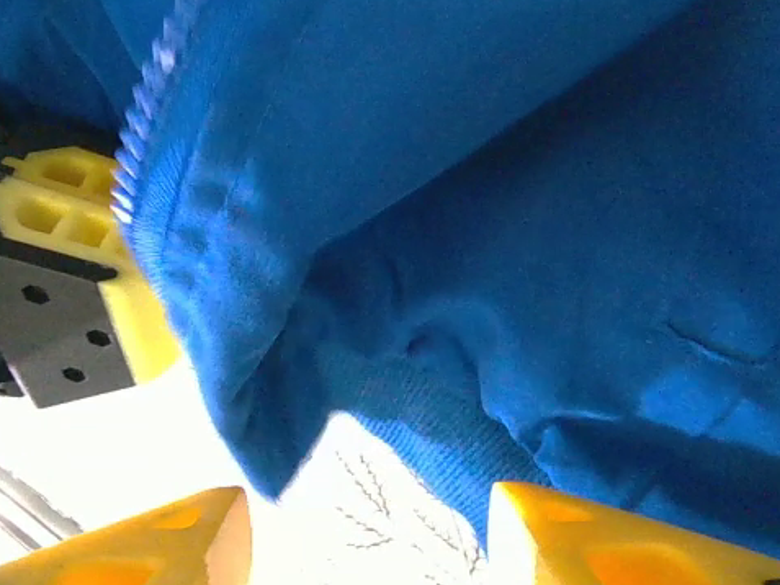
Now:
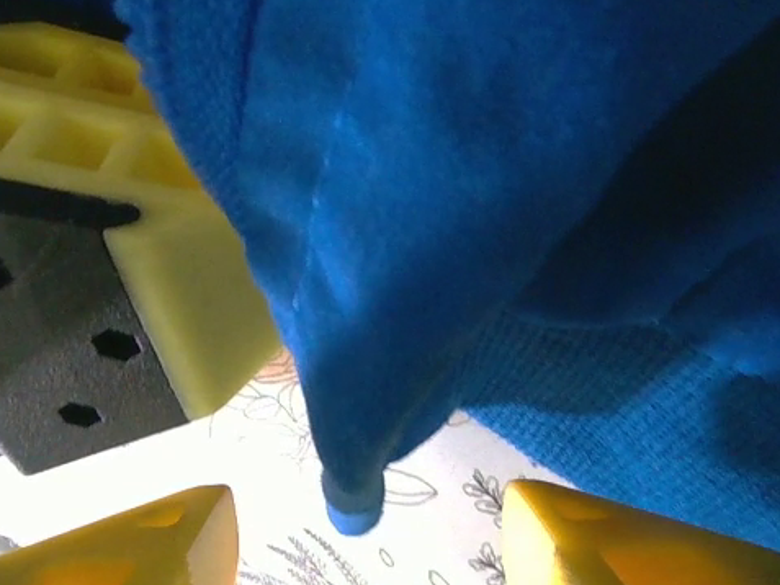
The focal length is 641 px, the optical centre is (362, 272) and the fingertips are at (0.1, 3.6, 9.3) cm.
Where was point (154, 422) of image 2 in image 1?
[116, 383]
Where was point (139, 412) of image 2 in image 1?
[108, 377]
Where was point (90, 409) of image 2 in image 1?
[80, 372]
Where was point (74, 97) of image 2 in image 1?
[90, 200]
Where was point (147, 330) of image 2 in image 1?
[116, 332]
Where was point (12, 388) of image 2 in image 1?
[39, 356]
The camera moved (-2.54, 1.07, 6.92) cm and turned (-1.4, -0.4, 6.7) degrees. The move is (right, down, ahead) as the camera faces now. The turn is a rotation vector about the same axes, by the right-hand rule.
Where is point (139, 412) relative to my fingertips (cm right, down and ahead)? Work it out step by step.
In image 1: (108, 377)
Lens distortion: small, but the point shifts too little to triangulate reliably
Depth ≈ 8.9 cm
Right of the camera = (x - centre x) * depth / focal length = (139 - 362) * 8.9 / 641 = -3.1 cm
Down from the camera = (y - centre y) * depth / focal length = (412 - 272) * 8.9 / 641 = 1.9 cm
From the fingertips = (right, down, depth) - fingertips = (-3.1, 1.9, 8.9) - (0.1, 3.6, 9.3) = (-3.2, -1.7, -0.4) cm
If I closed now, would that point be between the fingertips? maybe
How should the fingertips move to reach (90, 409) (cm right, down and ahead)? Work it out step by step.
In image 1: (80, 372)
Lens distortion: too large to triangulate
Depth ≈ 9.2 cm
Right of the camera = (x - centre x) * depth / focal length = (90 - 362) * 9.2 / 641 = -3.9 cm
Down from the camera = (y - centre y) * depth / focal length = (409 - 272) * 9.2 / 641 = 2.0 cm
From the fingertips = (right, down, depth) - fingertips = (-3.9, 2.0, 9.2) - (0.1, 3.6, 9.3) = (-4.0, -1.6, -0.1) cm
If I closed now, would that point be between the fingertips? maybe
